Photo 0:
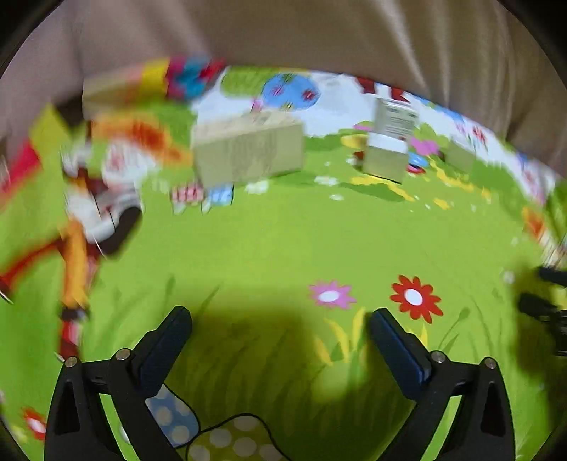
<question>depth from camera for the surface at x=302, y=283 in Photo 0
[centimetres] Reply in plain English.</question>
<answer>About 13.0 cm from the camera.</answer>
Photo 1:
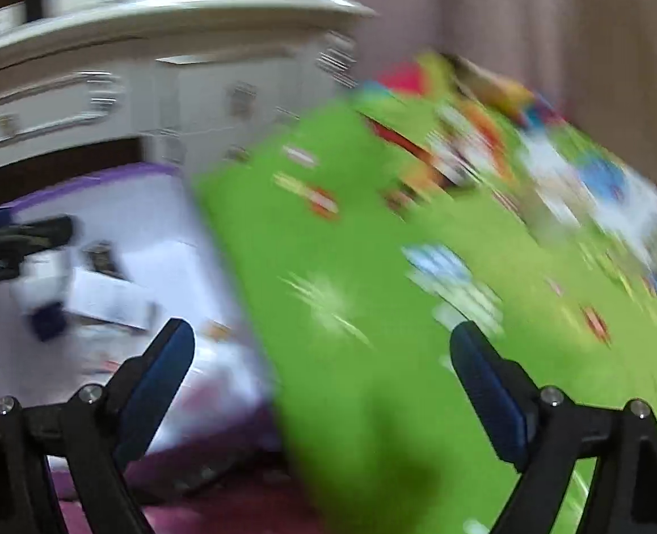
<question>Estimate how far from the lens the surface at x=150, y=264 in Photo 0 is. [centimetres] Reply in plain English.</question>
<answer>Estimated at 13.9 cm.</answer>
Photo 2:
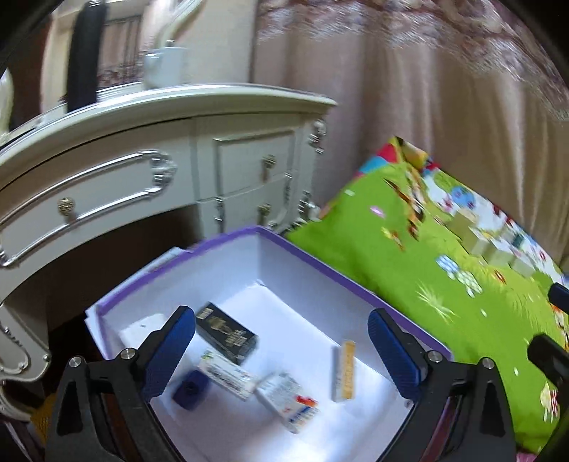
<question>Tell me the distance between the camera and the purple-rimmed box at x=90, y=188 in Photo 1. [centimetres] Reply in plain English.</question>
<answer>32.8 cm from the camera.</answer>
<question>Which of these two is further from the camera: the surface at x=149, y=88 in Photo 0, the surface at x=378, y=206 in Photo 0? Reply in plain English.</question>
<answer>The surface at x=149, y=88 in Photo 0.</answer>
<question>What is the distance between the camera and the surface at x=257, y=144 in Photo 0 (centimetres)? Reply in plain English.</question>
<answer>Depth: 16.7 cm.</answer>
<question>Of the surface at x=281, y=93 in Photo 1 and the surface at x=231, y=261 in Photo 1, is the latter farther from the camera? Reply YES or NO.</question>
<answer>NO</answer>
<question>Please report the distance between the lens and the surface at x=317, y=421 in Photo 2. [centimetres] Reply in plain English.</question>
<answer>Roughly 19.7 cm from the viewpoint.</answer>
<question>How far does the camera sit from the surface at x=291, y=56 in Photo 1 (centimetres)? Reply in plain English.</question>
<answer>47.5 cm or so.</answer>
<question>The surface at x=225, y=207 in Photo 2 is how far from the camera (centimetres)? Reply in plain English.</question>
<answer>Its depth is about 40.1 cm.</answer>
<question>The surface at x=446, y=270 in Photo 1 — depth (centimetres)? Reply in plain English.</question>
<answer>Roughly 28.8 cm.</answer>
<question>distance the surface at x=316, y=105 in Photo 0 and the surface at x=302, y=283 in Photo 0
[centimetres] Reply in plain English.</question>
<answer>roughly 32.1 cm</answer>
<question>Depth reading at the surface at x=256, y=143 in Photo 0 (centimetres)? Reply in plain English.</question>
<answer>Its depth is about 16.6 cm.</answer>
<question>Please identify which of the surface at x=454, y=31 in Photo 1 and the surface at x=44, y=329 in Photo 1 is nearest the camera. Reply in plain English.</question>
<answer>The surface at x=44, y=329 in Photo 1, it seems.</answer>
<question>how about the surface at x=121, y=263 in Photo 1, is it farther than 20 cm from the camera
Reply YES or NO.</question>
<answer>YES</answer>
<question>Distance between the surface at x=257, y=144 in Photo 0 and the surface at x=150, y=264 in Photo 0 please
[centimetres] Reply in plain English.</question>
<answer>Close to 12.6 cm.</answer>
